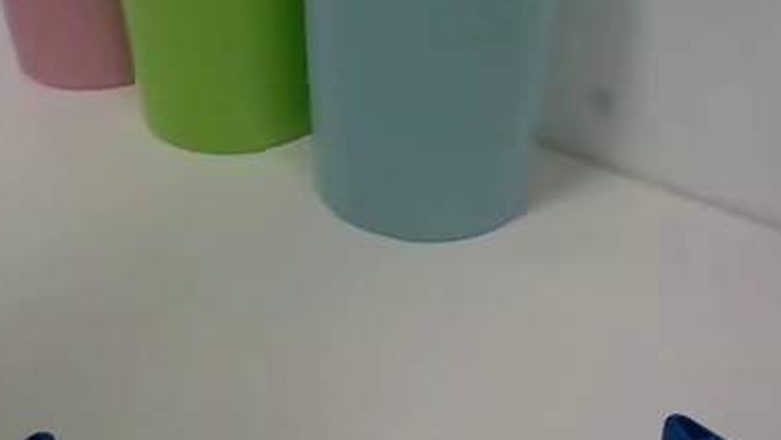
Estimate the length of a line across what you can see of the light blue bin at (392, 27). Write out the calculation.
Real size ~ 14.0 cm
Opposite edges: (307, 27), (550, 27)
Size in pixels = 550 - 307 = 243 px
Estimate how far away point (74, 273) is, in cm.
48.0
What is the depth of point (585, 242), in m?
0.507
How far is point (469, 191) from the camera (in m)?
0.489
